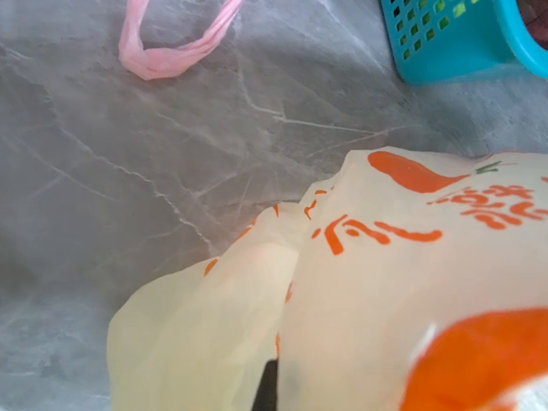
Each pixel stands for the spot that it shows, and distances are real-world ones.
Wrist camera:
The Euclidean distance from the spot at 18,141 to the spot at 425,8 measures 25.0 centimetres.
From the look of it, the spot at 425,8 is 21.9 centimetres from the camera.
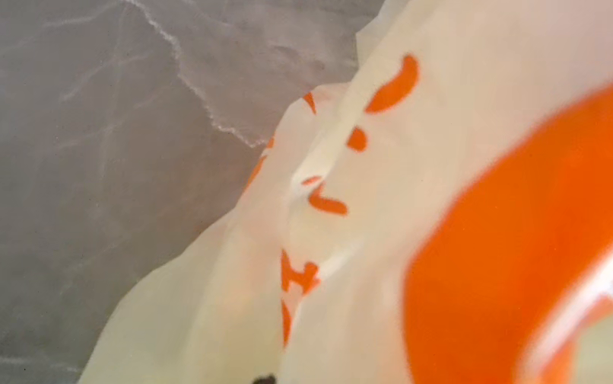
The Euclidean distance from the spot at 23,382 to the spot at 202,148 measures 6.7 centimetres.
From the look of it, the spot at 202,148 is 14.0 centimetres from the camera.
